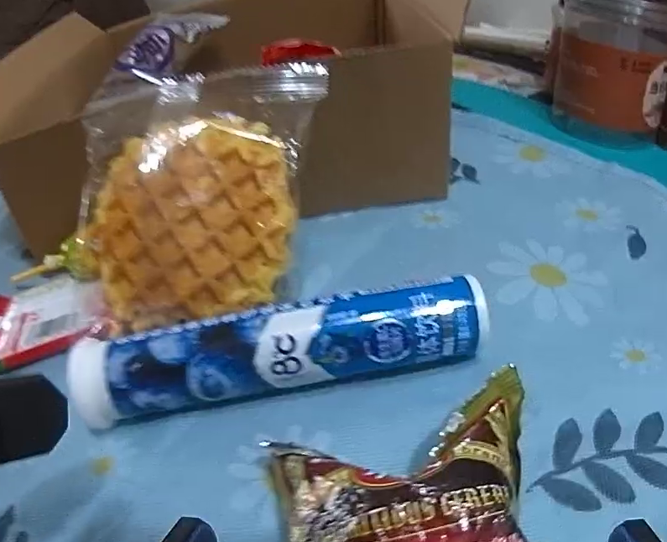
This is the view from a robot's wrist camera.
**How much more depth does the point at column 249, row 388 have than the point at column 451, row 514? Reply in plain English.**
About 6.7cm.

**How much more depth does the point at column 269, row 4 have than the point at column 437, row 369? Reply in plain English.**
About 21.8cm.

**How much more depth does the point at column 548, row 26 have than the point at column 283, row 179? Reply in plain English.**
About 29.3cm.

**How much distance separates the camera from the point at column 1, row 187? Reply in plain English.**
Approximately 22.5cm.

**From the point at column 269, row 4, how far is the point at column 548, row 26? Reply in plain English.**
I get 29.7cm.

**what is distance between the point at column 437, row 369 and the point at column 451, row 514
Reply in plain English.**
Around 7.7cm, point to point.

